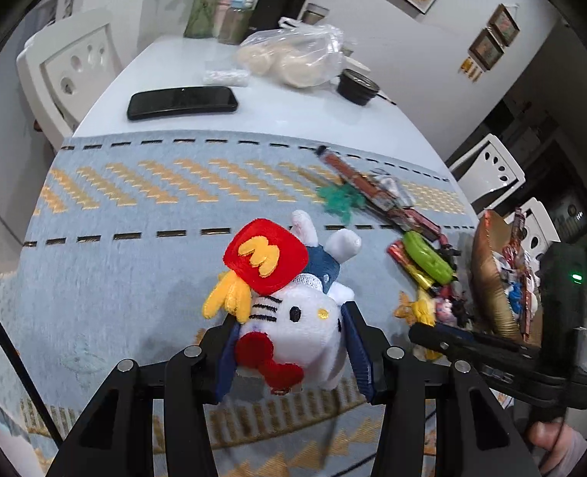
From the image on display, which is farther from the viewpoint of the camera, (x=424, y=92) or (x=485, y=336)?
(x=424, y=92)

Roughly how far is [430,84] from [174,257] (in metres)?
1.320

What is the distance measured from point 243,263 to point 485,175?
1.534m

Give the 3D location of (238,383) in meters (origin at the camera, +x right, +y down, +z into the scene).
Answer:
(-0.038, 0.099, 0.137)

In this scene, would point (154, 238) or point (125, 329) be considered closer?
point (125, 329)

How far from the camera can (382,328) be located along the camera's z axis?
198 millimetres

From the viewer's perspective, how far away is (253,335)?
89 millimetres

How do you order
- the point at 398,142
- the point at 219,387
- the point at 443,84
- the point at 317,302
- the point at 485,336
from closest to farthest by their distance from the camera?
the point at 219,387, the point at 317,302, the point at 485,336, the point at 398,142, the point at 443,84

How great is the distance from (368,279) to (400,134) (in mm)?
424

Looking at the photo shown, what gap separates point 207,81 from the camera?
12.62 inches

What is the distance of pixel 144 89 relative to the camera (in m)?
0.272

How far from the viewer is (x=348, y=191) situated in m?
0.257

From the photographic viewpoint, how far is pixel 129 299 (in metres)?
0.138

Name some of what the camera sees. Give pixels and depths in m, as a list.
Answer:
- gold tray (487, 290): 0.229 m
- plush cat (291, 320): 0.095 m
- blue mat (141, 239): 0.164 m

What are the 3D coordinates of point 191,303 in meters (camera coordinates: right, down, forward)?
(-0.074, 0.046, 0.156)

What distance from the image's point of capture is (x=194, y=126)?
255 millimetres

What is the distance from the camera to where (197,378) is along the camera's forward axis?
0.211 ft

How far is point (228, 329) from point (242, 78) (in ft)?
1.351
